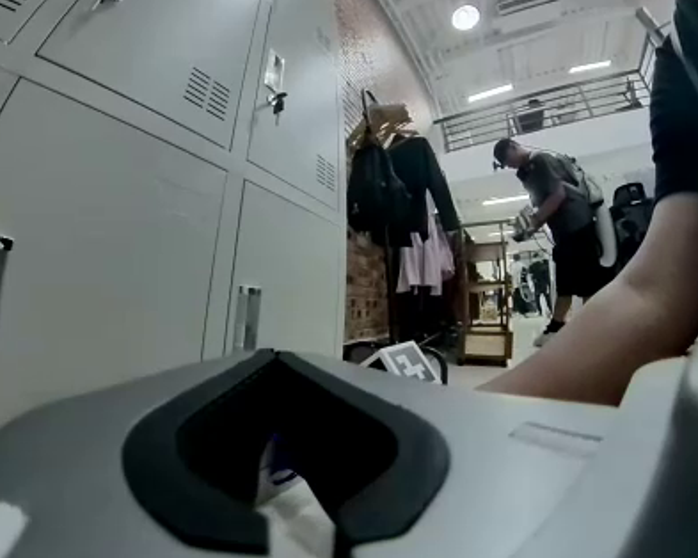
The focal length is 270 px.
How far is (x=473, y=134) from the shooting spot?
5.02m

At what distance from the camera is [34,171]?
0.367 feet

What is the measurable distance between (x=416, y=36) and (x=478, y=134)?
7.482 ft

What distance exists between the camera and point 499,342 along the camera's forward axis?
6.398 feet

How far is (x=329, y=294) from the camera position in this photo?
515 millimetres

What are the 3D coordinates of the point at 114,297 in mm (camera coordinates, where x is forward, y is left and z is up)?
(188, 210, -27)

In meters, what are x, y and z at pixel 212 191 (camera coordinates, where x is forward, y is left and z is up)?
(0.284, 0.164, 0.105)

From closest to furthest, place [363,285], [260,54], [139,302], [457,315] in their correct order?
[139,302] → [260,54] → [363,285] → [457,315]

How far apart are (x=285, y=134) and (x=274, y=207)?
14.7 centimetres

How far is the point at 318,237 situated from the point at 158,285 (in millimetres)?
306

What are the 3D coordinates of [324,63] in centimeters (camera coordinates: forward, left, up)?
(56.3, 3.5, 55.7)

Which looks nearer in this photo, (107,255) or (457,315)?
(107,255)

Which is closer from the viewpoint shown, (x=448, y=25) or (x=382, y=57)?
(x=382, y=57)

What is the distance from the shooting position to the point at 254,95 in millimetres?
347

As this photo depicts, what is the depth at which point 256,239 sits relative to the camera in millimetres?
351

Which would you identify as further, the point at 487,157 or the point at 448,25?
the point at 487,157

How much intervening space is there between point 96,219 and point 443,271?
1967mm

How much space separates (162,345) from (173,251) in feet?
0.33

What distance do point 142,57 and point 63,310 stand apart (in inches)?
11.64

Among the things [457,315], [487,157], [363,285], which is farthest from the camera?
[487,157]

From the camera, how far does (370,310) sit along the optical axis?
5.429ft

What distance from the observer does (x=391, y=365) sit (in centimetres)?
31.0

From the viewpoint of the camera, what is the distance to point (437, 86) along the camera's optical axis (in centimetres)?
439.3
